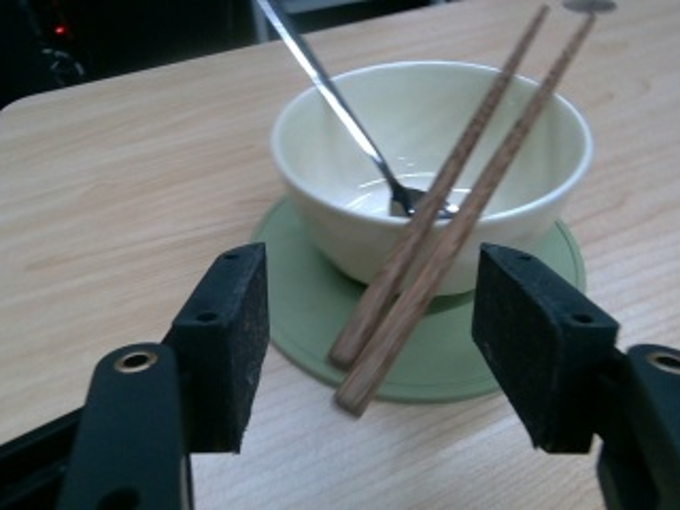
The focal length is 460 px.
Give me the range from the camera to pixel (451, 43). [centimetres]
41.3 cm
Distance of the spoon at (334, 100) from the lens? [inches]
8.3 in
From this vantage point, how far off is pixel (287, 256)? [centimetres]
22.7 cm
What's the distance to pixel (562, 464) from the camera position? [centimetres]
15.6 cm
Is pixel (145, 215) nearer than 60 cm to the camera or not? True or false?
True
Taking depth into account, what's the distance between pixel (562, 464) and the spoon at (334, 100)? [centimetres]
16.9 cm
